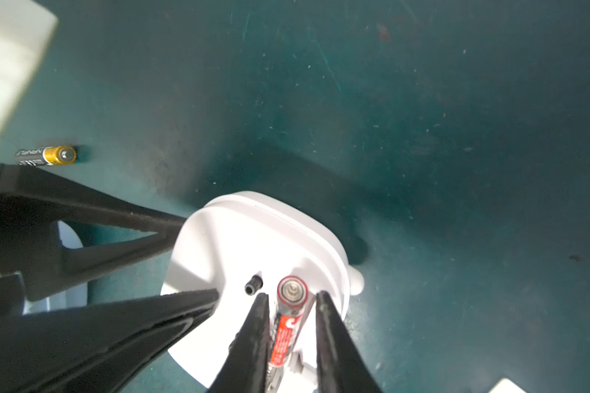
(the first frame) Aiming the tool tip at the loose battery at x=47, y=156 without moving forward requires 7.6 inches left and 0.2 inches up.
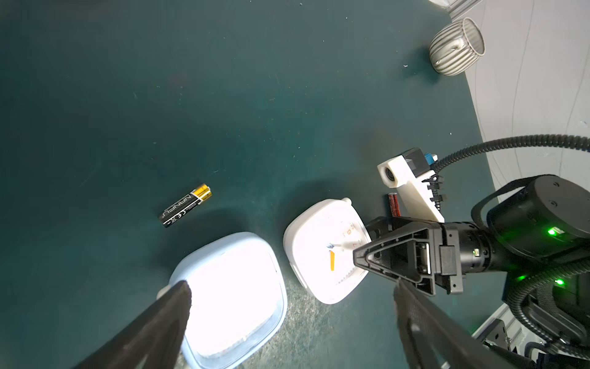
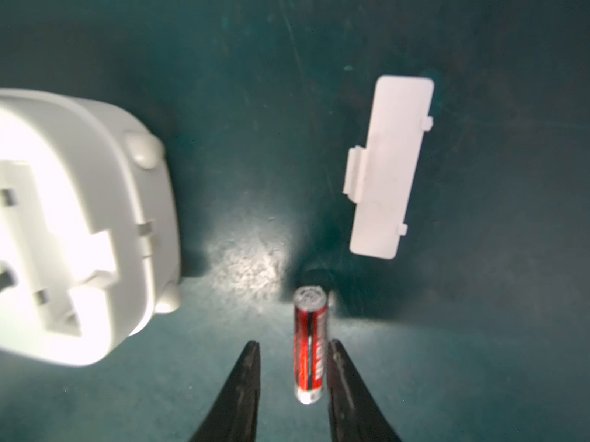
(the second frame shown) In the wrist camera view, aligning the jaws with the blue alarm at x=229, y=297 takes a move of 2.0 inches left and 2.7 inches down.
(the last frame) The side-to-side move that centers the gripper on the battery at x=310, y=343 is 0.4 inches right.
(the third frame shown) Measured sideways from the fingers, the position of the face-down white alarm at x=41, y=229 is 3.1 inches left.
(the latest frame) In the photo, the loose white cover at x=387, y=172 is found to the right of the gripper.
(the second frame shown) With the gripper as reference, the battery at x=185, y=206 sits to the left.
